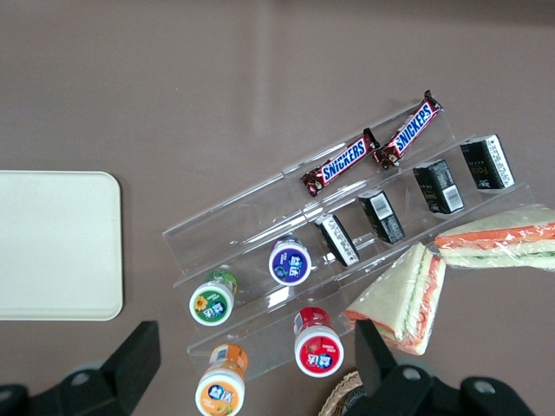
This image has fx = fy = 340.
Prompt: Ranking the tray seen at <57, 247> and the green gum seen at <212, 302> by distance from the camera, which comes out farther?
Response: The tray

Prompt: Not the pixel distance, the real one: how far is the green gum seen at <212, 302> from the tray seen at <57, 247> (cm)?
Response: 35.2 cm

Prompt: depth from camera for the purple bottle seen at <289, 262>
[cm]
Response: 43.1 cm

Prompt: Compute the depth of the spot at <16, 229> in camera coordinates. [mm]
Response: 588 mm

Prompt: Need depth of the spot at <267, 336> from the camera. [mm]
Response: 604 mm

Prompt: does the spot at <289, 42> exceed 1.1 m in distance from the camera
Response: No

